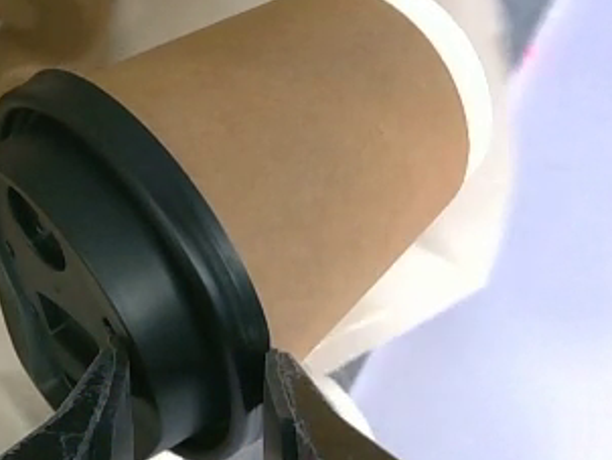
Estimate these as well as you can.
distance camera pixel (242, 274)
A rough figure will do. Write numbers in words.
one hundred thirty-five millimetres
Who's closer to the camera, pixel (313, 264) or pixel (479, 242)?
pixel (313, 264)
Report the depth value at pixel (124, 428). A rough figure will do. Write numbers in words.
one hundred four millimetres
